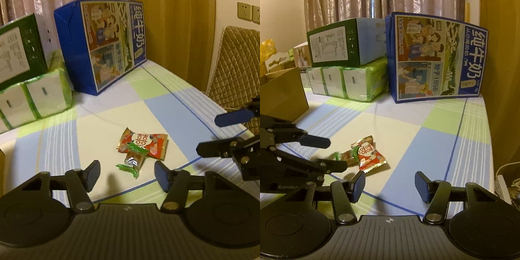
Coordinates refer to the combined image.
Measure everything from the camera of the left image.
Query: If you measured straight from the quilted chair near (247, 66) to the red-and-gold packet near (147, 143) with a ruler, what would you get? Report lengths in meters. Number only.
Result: 0.631
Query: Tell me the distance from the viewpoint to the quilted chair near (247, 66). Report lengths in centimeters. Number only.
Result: 45.9
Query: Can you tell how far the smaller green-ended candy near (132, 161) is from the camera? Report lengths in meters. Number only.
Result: 0.195
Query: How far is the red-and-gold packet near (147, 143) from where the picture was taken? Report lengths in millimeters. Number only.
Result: 208
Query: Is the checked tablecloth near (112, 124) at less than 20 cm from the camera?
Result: no
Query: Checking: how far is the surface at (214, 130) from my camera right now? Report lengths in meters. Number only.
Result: 0.238
